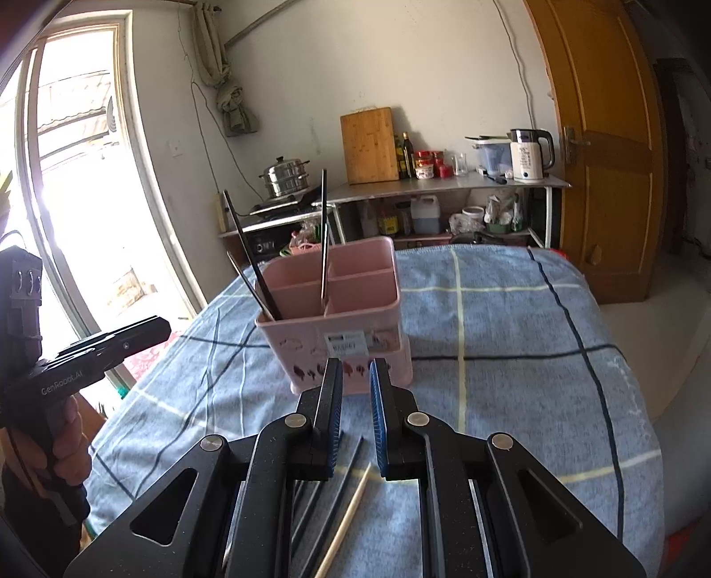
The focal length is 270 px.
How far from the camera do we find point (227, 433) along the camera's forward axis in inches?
10.67

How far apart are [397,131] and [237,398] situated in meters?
1.514

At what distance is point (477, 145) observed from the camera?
1.087 meters

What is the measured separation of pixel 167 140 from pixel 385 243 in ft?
4.781

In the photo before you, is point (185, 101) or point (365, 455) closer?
point (365, 455)

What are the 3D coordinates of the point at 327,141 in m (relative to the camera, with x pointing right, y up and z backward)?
(-0.159, 0.948, -1.450)

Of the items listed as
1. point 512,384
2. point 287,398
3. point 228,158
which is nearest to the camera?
point 512,384

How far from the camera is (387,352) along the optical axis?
10.41 inches

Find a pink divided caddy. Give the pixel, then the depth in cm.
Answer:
(346, 342), 25.9 cm

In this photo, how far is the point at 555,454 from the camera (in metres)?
0.161

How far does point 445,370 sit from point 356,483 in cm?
15.7

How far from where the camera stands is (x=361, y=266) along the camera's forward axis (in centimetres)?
30.9

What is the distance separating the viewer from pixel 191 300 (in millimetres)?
1369

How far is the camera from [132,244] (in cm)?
236.6

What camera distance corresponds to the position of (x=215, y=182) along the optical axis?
135.1 cm

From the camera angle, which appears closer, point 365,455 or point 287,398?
point 365,455

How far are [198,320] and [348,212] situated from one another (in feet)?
3.392

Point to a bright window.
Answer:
(75, 200)

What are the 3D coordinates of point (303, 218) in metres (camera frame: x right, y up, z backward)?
(-0.238, 0.380, -1.238)
